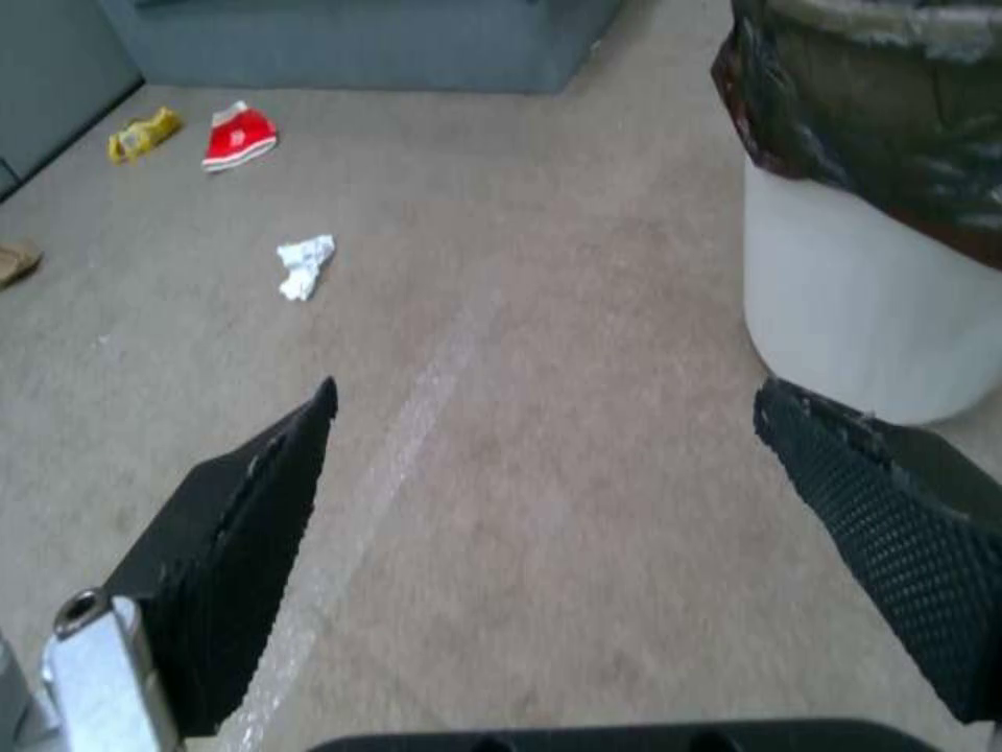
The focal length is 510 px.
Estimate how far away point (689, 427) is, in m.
0.468
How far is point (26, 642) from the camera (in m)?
0.549
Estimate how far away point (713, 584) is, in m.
0.391
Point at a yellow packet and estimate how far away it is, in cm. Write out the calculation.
Pixel: (143, 134)
Edge pixels: (108, 154), (178, 116)
Size in the image = √((178 - 108)² + (154 - 116)²) = 80 px
Real size ≈ 19.5 cm
Depth = focal length · real size / size in the image = 510 · 19.5 / 80 = 124.3 cm
